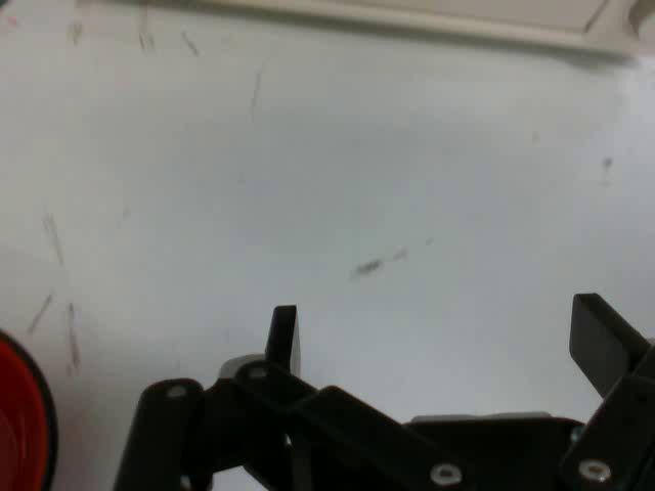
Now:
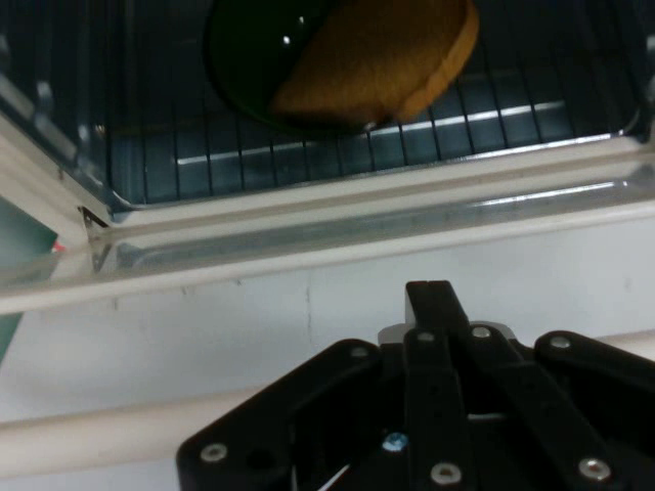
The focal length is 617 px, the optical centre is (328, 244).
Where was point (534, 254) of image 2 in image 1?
[471, 101]
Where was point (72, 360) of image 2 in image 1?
[33, 80]
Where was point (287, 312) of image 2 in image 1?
[245, 91]
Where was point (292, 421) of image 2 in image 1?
on the gripper
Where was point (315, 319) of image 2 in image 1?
[270, 102]
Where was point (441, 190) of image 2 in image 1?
[408, 15]
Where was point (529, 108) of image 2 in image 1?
out of view
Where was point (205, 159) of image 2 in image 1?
out of view
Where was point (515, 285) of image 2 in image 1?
[449, 119]
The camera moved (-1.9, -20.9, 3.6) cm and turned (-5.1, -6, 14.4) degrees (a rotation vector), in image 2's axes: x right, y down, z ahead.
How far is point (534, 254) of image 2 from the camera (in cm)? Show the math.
Same point in image 1: (471, 101)
Lens distortion: small
With the camera's turn undone = (471, 101) rotated by (5.1, 6, -14.4) degrees = (495, -4)
Disparity in y = -4 - 254 = -258 px
Pixels from centre = -4 - 244 = -248 px
Depth = (focal length * move down - pixels from centre * move ahead) / disparity = (617 * (-20.9) - (-248) * 3.6) / (-258) = (-12895.3 - (-892.8)) / (-258) = -12002.5 / (-258) = 46.5 cm
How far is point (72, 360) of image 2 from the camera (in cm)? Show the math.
Same point in image 1: (33, 80)
Lens distortion: small
With the camera's turn undone = (33, 80) rotated by (5.1, 6, -14.4) degrees = (66, 99)
Disparity in y = 99 - 360 = -261 px
Pixels from centre = 99 - 244 = -145 px
Depth = (focal length * move down - pixels from centre * move ahead) / disparity = (617 * (-20.9) - (-145) * 3.6) / (-261) = (-12895.3 - (-522)) / (-261) = -12373.3 / (-261) = 47.4 cm
